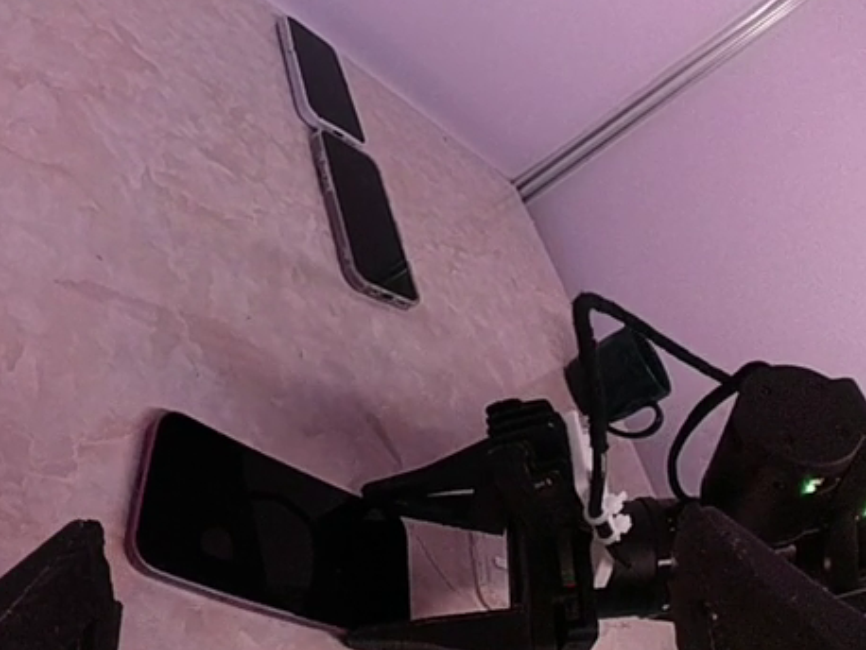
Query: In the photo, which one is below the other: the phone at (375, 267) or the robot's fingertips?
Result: The robot's fingertips
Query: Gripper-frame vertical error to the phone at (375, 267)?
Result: 14.1 cm down
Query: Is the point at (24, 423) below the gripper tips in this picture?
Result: No
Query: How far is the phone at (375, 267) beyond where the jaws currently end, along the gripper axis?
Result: About 34.4 cm
